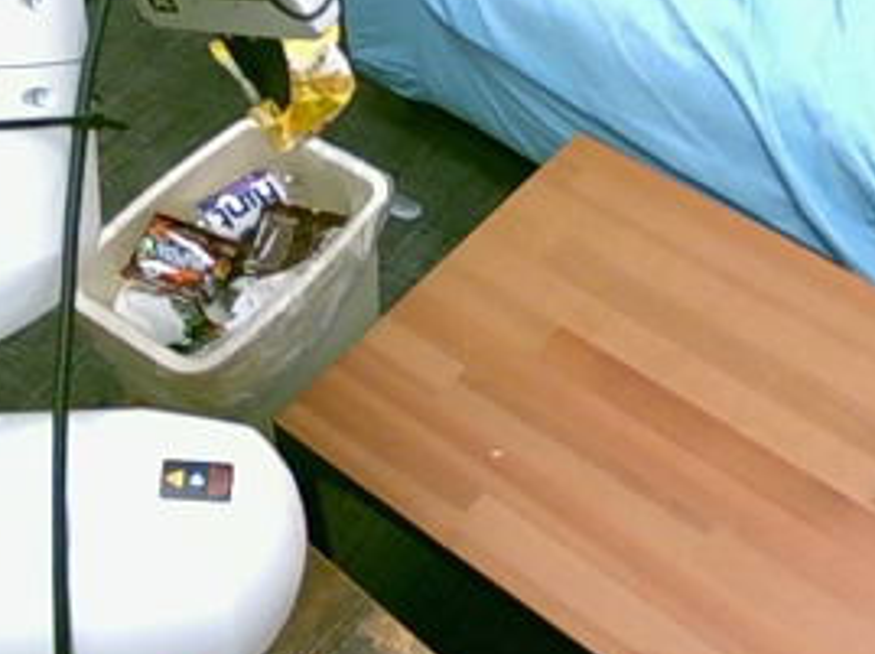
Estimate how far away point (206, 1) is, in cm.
108.4
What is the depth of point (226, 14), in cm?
108.4
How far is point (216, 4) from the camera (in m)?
1.08
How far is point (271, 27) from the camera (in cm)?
106.6
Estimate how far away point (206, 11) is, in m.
1.09
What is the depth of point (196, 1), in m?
1.09
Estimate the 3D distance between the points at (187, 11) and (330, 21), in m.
0.15
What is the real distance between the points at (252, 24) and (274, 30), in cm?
2.3
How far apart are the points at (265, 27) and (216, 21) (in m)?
0.05
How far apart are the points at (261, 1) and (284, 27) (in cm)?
2.8
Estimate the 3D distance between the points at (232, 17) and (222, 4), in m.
0.01
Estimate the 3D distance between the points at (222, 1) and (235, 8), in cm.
1.3
